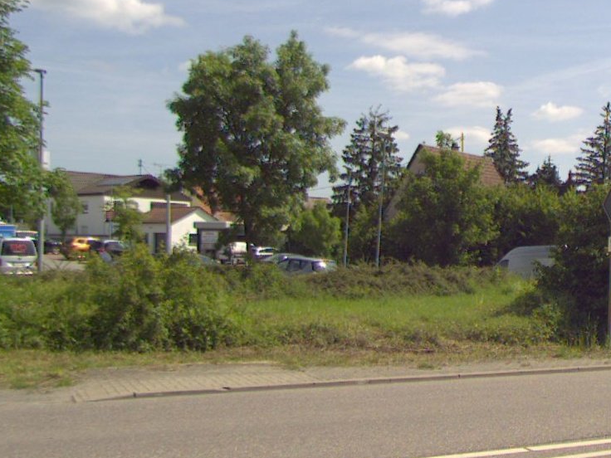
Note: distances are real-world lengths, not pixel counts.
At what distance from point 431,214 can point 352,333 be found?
22.0 metres

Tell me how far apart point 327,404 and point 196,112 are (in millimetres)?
18937

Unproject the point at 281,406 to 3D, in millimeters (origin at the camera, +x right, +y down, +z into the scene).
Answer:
(-220, 1681, 8199)

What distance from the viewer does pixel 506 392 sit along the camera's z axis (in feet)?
28.8

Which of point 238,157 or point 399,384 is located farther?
point 238,157

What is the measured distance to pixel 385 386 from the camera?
30.7ft

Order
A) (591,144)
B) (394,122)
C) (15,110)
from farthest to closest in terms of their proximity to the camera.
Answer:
(394,122), (591,144), (15,110)

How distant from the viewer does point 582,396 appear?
8.59 metres

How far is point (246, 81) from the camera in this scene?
26004 mm

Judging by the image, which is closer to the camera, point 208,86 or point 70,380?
point 70,380

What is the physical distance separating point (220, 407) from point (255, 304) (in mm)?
11869

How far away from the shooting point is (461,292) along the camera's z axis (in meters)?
28.8

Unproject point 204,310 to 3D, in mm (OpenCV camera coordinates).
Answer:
(-1749, 1438, 15502)

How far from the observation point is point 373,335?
659 inches

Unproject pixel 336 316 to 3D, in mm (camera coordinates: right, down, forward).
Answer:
(663, 1736, 16965)

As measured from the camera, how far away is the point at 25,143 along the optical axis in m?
23.6

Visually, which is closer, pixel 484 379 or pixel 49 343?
pixel 484 379

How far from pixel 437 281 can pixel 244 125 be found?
8821 mm

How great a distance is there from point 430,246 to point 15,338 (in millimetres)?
25930

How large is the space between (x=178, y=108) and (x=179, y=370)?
55.4ft

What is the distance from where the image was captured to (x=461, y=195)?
37.5 m

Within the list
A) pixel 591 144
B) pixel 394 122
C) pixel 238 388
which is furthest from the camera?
pixel 394 122

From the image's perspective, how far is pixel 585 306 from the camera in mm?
20131
